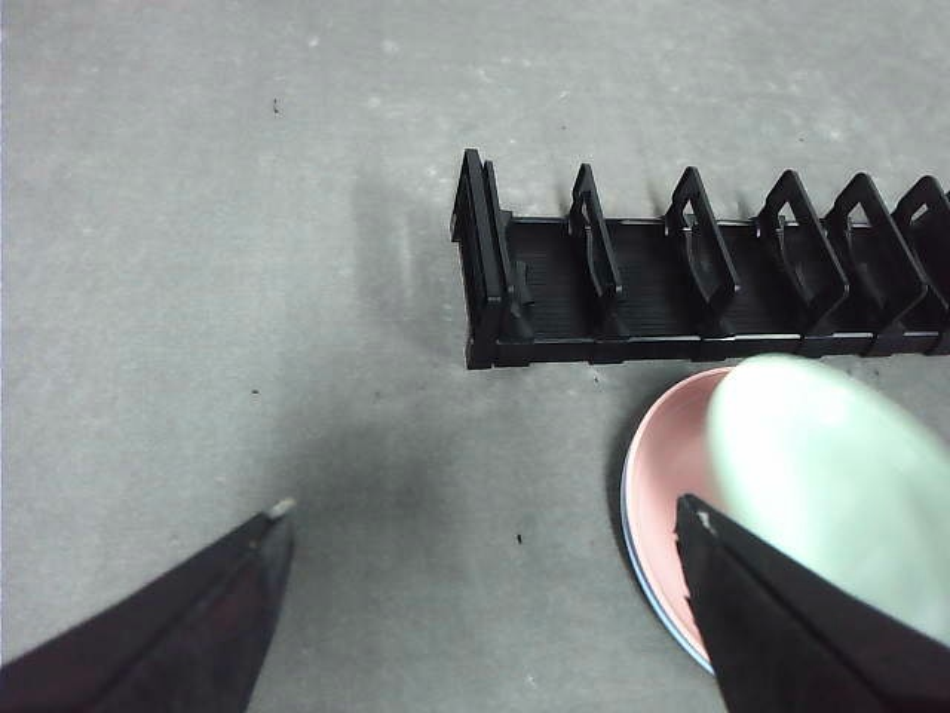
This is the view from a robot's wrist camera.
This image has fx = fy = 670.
> Measure the gap from the fingertips to the pink plate at (x=668, y=462). Report lengths in cm. Tell me briefly.
Around 31.0 centimetres to the pink plate at (x=668, y=462).
> How far into the scene is the rack at (x=698, y=284), counting from the camera, in cm? Tell me briefly.
About 46.6 centimetres from the camera.
> What distance along the pointing axis separates the jaws from the green plate at (x=831, y=476), in cm? Tell me briefly.
23.6 centimetres from the fingertips.
> For the next grasp on the green plate at (x=831, y=476), shift left or shift right? Answer in a sentence.
It's right for the green plate at (x=831, y=476).
> Which way should I jog the tool to line it up with the rack at (x=698, y=284), left or right? Tell me briefly.
Right, as far as I can tell.
